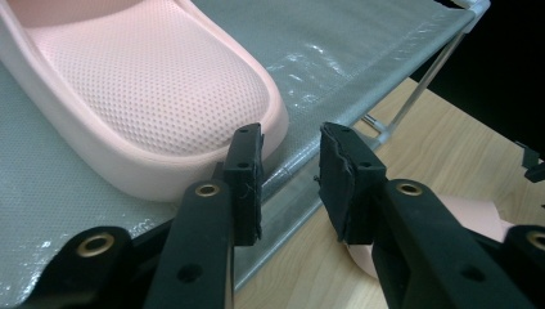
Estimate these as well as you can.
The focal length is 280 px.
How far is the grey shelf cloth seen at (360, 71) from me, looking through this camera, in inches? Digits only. 7.0
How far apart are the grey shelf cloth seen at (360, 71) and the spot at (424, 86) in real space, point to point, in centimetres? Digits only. 19.7
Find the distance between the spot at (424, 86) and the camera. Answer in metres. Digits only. 0.328
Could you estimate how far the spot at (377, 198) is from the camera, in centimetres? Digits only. 7.9
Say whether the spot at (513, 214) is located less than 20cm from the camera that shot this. No.
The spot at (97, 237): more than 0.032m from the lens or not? Yes.
